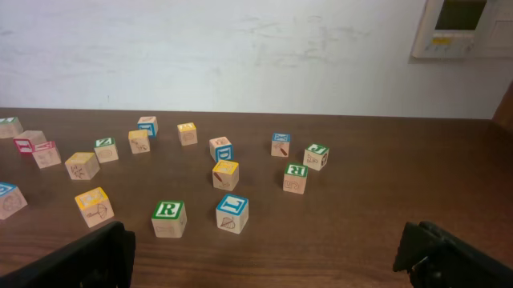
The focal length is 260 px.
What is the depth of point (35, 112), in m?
0.622
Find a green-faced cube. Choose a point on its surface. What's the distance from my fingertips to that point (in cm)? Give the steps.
Where the fingertips would meet: at (253, 238), depth ≈ 9.5 cm
Green-faced cube: at (170, 216), depth ≈ 29.4 cm
Ahead = object depth - fingertip depth = 29.4 - 9.5 = 19.9 cm
Right of the fingertips ≈ -9.5 cm
Down from the fingertips ≈ 4.8 cm
Straight-line distance = √(ahead² + right² + down²) = √(19.9² + (-9.5)² + 4.8²) = 22.6 cm
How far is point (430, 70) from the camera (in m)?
0.591
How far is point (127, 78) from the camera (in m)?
0.604
